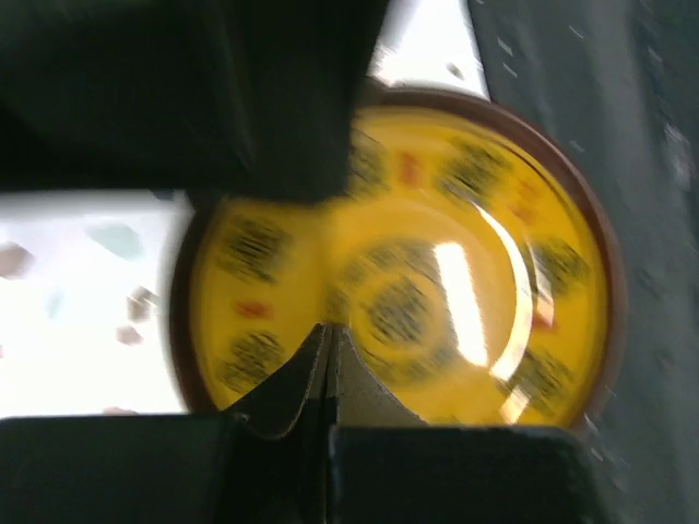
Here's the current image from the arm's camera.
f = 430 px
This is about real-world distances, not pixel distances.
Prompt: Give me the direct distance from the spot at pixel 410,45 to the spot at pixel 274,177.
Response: approx. 9.7cm

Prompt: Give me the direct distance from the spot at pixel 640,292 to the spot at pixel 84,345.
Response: approx. 21.3cm

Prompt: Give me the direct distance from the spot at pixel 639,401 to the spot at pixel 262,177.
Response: approx. 16.9cm

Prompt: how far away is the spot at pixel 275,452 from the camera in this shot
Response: approx. 4.2cm

